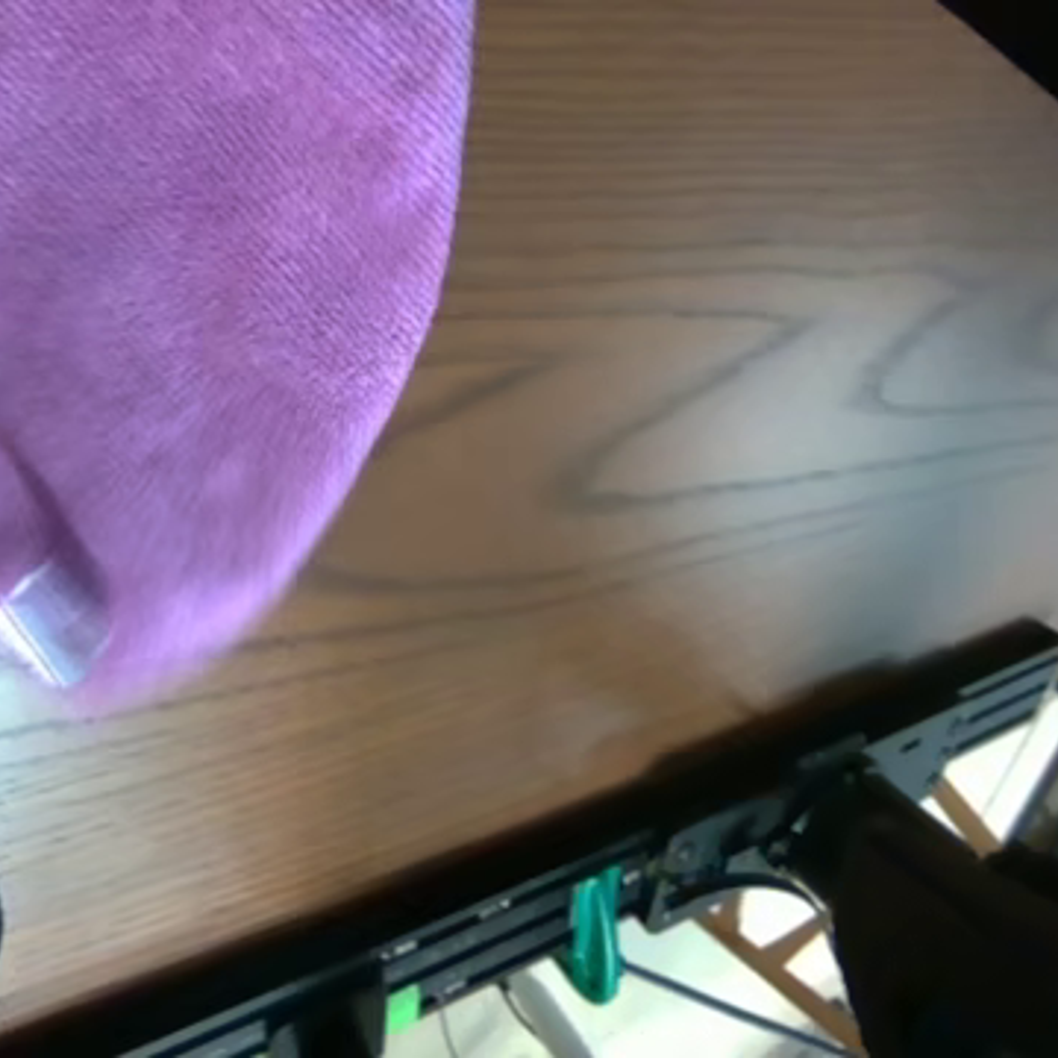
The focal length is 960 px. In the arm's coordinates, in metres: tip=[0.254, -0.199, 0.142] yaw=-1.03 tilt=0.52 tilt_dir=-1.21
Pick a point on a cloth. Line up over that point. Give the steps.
Cloth: at (16, 245)
Where the gripper would land: (56, 368)
Gap right in the picture ≈ -0.003 m
Gap up in the picture ≈ 0.028 m
Picture right, in the arm's axes = (cos(yaw), sin(yaw)) = (cos(-1.03), sin(-1.03)) = (0.515, -0.857)
Picture up, in the arm's axes = (-sin(yaw), cos(yaw)) = (0.857, 0.515)
Move = gap right × picture right + gap up × picture up = -0.003 × (0.515, -0.857) + 0.028 × (0.857, 0.515) = (0.022, 0.017) m
New position = tip + move = (0.254, -0.199) + (0.022, 0.017) = (0.276, -0.182) m
Length of the move = √(0.022² + 0.017²) = 0.028 m
Lined up before the move (within 0.02 m)? 0.028 ≥ 0.02, so no
